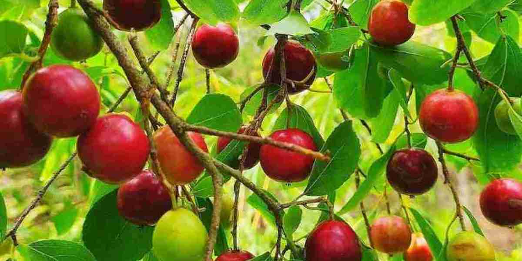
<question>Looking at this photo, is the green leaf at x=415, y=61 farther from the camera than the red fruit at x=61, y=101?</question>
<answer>Yes</answer>
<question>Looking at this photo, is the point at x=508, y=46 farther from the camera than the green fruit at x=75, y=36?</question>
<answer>Yes</answer>
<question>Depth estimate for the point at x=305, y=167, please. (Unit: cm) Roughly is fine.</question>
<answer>37 centimeters</answer>
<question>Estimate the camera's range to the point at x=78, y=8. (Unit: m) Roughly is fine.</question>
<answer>0.34 meters</answer>
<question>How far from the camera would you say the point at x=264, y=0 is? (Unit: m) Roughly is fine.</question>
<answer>0.38 meters</answer>
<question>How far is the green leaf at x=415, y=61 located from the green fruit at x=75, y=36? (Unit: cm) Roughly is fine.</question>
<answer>16 centimeters</answer>
